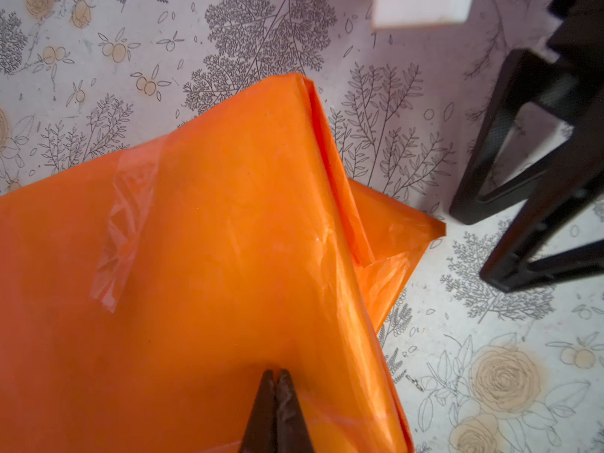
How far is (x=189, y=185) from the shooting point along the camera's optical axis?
0.106 m

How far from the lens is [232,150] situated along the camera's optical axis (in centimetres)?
10.2

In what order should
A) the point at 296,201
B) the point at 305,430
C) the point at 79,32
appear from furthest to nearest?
1. the point at 79,32
2. the point at 296,201
3. the point at 305,430

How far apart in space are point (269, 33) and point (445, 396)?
0.240m

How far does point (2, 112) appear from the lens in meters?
0.179

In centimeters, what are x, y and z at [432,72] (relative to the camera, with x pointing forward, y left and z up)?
(16.2, -7.7, 8.6)

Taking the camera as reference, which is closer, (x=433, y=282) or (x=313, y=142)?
(x=313, y=142)

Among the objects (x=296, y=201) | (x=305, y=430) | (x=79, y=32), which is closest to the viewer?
(x=305, y=430)

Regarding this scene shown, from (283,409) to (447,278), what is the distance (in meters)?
0.129

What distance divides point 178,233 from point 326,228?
63mm

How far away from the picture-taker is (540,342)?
156 millimetres

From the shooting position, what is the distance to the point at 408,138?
0.162m

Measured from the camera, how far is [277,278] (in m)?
0.095

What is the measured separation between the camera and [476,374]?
15.8cm

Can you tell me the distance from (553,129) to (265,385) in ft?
0.647

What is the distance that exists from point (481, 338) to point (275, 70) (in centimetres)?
20.0

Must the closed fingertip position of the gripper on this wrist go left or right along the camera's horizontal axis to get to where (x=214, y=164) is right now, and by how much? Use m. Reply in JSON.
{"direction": "left", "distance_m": 0.028}

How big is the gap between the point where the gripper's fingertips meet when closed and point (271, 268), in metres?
0.039

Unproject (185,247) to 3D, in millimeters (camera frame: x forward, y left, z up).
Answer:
(104, 50, -8)

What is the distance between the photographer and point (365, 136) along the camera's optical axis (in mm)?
163

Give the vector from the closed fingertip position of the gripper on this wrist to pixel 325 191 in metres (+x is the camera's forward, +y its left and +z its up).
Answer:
(0.002, -0.017, 0.066)

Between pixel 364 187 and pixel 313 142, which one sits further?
pixel 364 187

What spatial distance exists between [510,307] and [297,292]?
0.140 meters

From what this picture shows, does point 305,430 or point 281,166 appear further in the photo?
point 281,166

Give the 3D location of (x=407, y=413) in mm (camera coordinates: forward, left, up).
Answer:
(159, -64, -108)

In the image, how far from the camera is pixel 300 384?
8.9 centimetres

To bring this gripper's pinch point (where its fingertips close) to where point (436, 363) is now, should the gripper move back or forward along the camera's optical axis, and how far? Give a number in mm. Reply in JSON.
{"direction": "forward", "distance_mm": 66}
